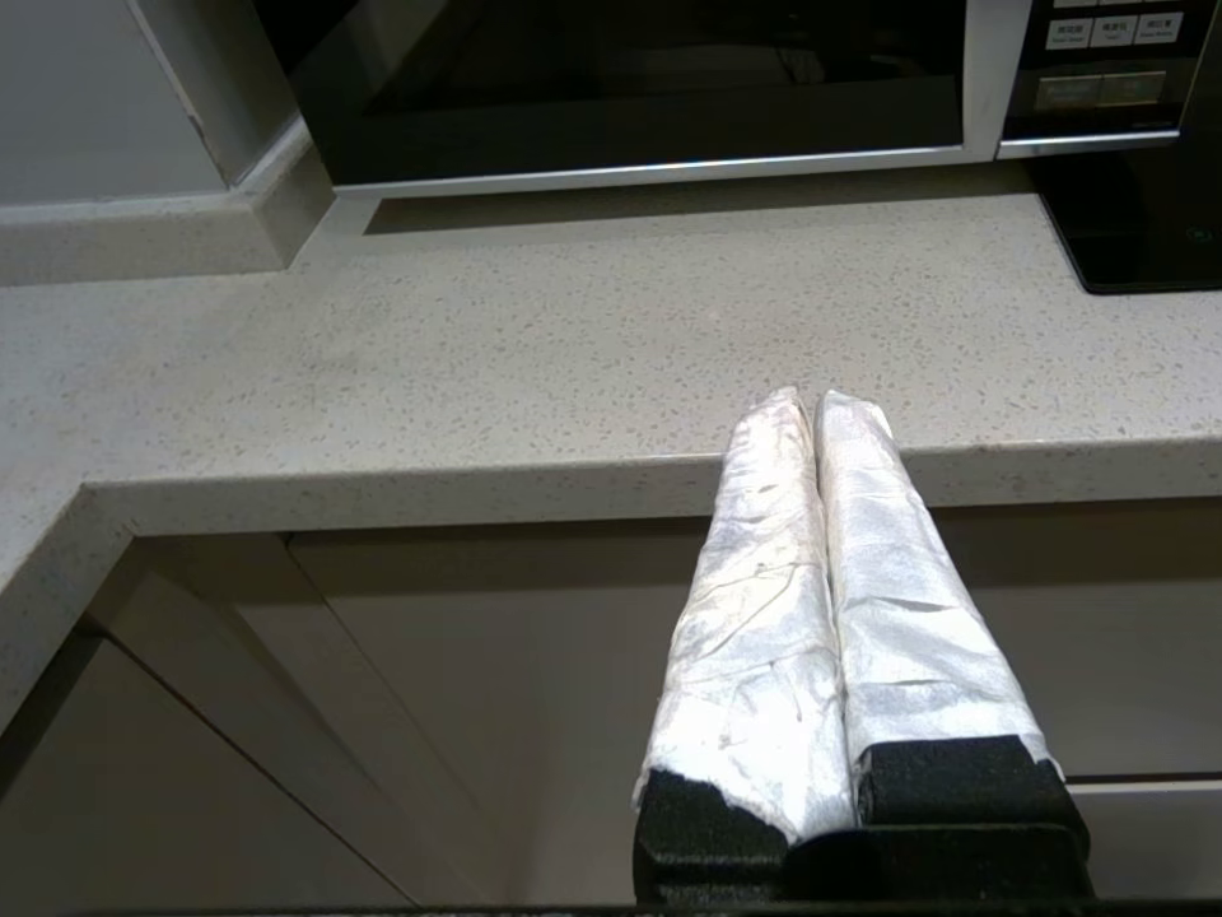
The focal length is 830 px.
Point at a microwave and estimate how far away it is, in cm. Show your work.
Pixel: (470, 97)
Endpoints: (297, 98), (1188, 98)
Apparent size = 1188 − 297 = 891 px
Actual size ≈ 48.4 cm
Depth = focal length × actual size ÷ apparent size = 830 × 48.4 ÷ 891 = 45.1 cm
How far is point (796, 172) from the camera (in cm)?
47.6
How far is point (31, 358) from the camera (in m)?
0.461
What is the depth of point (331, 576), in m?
0.449
